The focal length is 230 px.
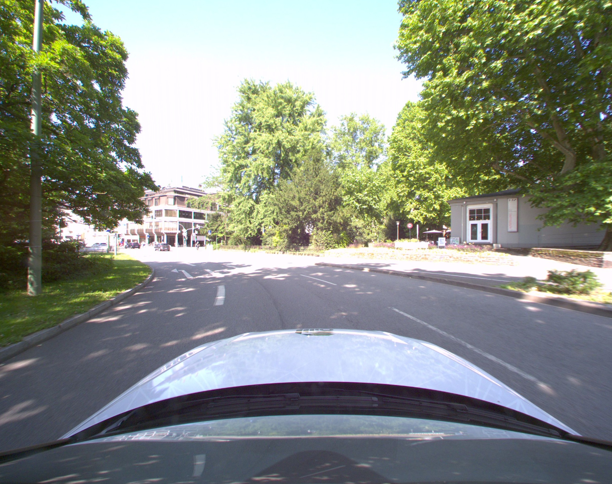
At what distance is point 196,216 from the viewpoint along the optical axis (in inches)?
2826

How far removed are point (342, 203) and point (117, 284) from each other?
2062cm

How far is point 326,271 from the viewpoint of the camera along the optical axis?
11.7m

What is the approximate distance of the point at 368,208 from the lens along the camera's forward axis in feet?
95.5

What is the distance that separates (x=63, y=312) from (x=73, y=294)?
6.22 feet

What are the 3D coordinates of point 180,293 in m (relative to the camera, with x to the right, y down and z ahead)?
(-3.89, 1.57, 7.31)

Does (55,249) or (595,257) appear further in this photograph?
(595,257)

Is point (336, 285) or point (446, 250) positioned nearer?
point (336, 285)

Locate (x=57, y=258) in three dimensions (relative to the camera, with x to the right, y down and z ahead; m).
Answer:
(-8.66, 0.57, 8.30)

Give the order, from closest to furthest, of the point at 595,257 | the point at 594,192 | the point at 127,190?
the point at 127,190 < the point at 595,257 < the point at 594,192

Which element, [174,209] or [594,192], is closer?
[594,192]

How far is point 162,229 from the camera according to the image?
6521cm

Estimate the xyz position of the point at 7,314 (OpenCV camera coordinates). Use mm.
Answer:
(-5964, 1424, 4785)

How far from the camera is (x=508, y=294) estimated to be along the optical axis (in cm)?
604

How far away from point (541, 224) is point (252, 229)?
3063cm

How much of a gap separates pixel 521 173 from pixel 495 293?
19880 millimetres

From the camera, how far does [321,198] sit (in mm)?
22645

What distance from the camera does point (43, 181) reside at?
6590 millimetres

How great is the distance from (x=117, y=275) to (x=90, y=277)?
0.82 m

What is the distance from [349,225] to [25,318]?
24.1 metres

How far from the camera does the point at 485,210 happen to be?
27175 mm

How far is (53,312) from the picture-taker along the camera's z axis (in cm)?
482

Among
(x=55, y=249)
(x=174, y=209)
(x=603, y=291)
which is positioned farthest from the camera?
(x=174, y=209)
